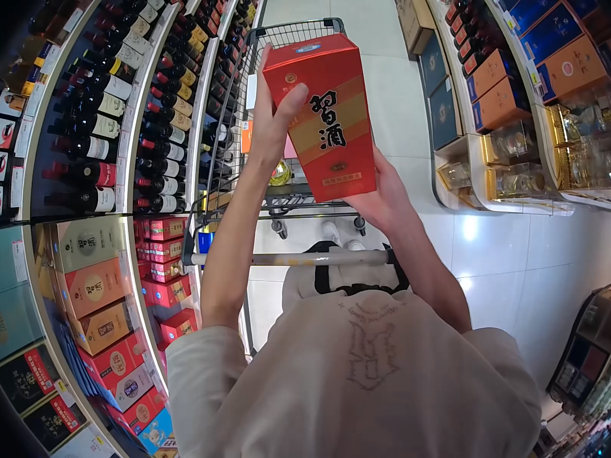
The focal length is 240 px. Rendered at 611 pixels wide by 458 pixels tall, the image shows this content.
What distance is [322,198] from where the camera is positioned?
35.4 centimetres

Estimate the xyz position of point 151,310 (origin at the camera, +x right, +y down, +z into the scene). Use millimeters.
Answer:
(-915, 471, 1109)

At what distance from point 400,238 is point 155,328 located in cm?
141.7

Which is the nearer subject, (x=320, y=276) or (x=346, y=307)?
(x=346, y=307)

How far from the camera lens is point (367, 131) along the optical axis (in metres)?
0.256

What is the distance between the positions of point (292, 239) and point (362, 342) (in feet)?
3.808

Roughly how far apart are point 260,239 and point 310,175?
1213 millimetres

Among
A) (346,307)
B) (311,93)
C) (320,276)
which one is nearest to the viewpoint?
(311,93)

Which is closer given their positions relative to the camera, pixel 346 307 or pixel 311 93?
pixel 311 93

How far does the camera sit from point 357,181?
0.330 metres

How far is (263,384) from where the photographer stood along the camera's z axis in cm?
21.4

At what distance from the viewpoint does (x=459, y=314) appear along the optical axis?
32.2 centimetres

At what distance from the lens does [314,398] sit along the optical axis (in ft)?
0.618

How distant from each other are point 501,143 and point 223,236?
110.4 centimetres

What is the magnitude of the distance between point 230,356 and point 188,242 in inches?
14.14

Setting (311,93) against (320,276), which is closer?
(311,93)

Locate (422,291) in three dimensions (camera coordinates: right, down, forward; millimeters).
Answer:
(186, 101, 333)

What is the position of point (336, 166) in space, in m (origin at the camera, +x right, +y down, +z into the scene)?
(0.041, -0.084, 0.306)

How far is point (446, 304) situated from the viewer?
12.78 inches

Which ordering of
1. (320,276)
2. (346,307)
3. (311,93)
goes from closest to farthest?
(311,93) → (346,307) → (320,276)

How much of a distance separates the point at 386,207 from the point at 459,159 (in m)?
1.137

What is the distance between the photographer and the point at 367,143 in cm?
27.3

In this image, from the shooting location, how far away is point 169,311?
1.107 meters
